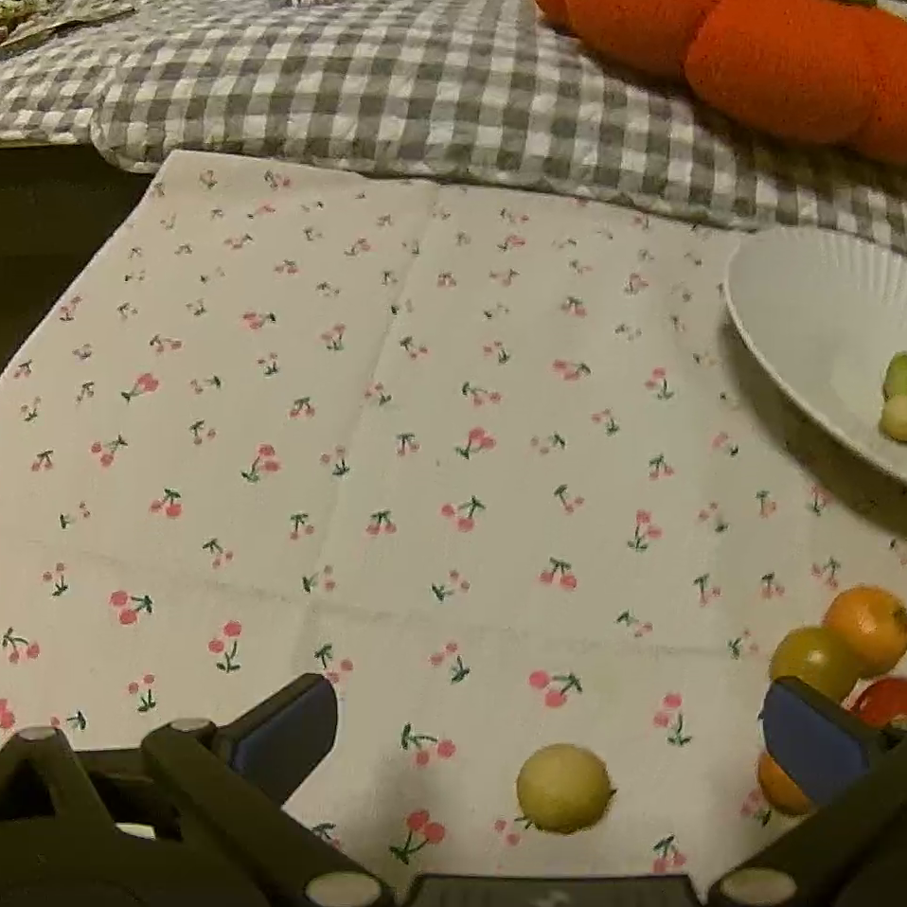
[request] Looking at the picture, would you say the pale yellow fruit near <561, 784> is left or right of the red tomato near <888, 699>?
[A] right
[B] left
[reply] [B]
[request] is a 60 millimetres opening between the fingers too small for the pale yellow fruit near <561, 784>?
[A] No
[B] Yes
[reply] [A]
